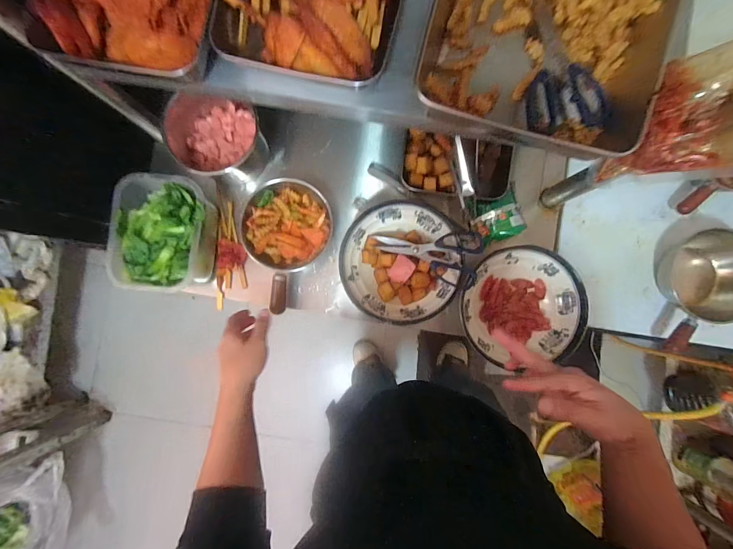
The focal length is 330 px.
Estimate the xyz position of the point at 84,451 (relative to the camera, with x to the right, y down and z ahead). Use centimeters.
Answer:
(-112.1, 70.7, 132.1)

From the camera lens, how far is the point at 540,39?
39.1cm

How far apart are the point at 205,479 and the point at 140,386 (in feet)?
4.649

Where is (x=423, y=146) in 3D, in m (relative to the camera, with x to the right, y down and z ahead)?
(0.107, -0.240, 0.622)

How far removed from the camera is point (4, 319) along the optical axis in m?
1.137

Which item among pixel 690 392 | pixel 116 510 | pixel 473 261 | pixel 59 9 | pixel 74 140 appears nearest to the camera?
pixel 59 9

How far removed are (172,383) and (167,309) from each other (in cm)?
37.1

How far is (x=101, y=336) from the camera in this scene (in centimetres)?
139.3

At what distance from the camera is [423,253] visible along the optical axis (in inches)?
22.29

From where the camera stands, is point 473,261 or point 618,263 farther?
point 618,263

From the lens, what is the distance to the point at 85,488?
4.423 ft

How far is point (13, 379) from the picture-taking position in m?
1.134

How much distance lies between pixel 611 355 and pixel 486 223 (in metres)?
1.157

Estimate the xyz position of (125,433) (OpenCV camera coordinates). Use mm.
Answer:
(-1067, 707, 1471)

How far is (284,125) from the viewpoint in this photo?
2.102 ft

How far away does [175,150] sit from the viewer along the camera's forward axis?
1.841 ft

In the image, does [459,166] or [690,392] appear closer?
[459,166]

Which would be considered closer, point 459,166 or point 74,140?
point 459,166

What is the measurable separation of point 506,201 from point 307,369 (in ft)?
3.676

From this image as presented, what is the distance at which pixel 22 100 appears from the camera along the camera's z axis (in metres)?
0.582

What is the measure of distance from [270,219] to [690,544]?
67.3cm

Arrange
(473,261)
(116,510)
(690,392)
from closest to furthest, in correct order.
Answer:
1. (473,261)
2. (690,392)
3. (116,510)

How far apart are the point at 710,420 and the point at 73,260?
226.9cm
